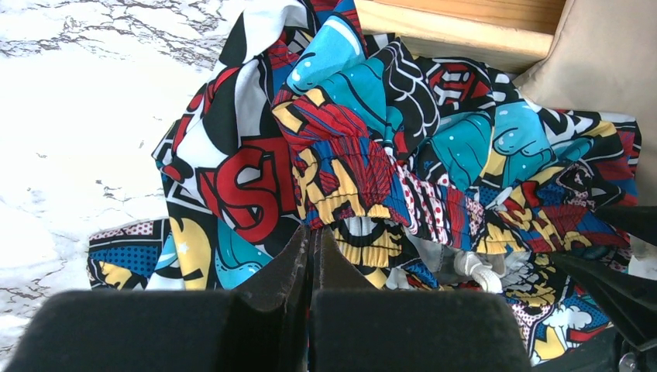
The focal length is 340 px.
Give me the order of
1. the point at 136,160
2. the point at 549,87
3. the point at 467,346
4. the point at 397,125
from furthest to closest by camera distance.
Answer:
1. the point at 549,87
2. the point at 136,160
3. the point at 397,125
4. the point at 467,346

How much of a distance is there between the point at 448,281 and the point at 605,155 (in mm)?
178

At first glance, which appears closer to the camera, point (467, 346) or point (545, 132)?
point (467, 346)

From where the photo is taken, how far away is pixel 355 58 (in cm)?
17.8

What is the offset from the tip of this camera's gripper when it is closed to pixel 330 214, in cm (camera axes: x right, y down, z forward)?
(0.7, -0.7, 1.6)

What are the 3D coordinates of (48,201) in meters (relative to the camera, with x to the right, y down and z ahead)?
(-0.178, 0.007, 0.208)

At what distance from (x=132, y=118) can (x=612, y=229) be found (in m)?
0.38

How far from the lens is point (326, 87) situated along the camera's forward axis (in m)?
0.17

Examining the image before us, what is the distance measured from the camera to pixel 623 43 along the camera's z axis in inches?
9.87

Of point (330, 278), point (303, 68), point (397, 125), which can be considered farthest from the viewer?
point (397, 125)

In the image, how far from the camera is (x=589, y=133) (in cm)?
27.2

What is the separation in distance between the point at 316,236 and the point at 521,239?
7.90 inches

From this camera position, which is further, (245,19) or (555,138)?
(555,138)

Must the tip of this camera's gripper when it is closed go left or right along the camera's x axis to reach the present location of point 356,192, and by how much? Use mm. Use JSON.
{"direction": "right", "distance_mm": 20}

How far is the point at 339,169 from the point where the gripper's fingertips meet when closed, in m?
0.04

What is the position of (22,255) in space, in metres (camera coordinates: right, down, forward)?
(-0.195, 0.041, 0.208)

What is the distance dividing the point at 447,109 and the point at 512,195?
0.09 metres

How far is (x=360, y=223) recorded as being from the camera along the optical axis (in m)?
0.18

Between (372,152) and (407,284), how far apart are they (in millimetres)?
97

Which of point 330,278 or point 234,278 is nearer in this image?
point 330,278

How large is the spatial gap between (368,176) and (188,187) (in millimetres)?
99

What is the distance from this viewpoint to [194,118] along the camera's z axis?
17.8 centimetres

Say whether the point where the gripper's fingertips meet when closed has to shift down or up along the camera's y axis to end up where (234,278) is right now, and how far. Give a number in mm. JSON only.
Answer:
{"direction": "down", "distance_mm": 43}

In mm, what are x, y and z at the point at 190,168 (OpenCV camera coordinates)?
(-74, -11, 176)

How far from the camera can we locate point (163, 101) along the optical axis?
0.713ft

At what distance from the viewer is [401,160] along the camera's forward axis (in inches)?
7.65

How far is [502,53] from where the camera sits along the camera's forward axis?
0.757 ft
